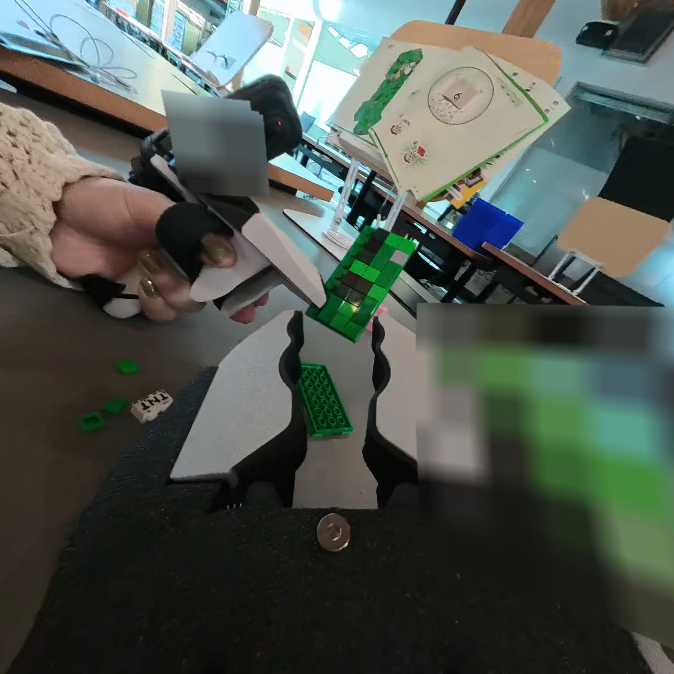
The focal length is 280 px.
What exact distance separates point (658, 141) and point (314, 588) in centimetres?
168.3

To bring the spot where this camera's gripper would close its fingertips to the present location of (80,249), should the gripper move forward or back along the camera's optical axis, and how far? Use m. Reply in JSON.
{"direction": "forward", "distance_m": 0.020}

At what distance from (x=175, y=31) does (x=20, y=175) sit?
702.1cm

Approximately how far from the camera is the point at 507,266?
1.49 m

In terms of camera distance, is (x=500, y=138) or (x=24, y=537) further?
(x=500, y=138)

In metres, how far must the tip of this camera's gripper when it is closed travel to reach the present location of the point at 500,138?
0.40

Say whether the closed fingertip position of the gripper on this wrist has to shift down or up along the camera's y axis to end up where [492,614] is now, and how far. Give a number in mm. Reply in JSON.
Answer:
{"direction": "down", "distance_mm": 50}

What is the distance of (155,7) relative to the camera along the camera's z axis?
14.400ft

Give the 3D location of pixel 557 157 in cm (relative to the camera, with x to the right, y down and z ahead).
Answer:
(242.6, -198.1, 311.4)

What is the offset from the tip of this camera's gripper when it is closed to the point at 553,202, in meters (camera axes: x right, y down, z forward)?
(2.440, -1.514, 3.051)

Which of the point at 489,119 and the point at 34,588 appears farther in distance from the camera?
the point at 489,119

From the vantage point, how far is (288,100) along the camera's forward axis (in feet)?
0.64

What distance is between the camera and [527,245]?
3407mm

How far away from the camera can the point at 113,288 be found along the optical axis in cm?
17.5

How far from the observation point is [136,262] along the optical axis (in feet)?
0.59

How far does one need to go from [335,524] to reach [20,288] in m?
0.24

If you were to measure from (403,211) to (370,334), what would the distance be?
7.289ft

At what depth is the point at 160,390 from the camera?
0.516 feet

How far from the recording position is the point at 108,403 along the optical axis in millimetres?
145

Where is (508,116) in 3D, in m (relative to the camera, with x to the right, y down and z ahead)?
(0.226, -0.289, 0.371)

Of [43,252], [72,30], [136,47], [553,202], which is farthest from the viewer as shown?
[553,202]

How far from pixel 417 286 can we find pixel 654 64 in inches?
156.93

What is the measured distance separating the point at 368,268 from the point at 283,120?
0.14 m

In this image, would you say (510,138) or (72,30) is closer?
(510,138)

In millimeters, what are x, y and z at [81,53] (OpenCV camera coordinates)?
(-439, -486, 486)

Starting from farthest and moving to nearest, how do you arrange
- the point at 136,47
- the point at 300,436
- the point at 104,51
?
the point at 136,47, the point at 104,51, the point at 300,436

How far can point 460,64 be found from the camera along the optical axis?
1.306 ft
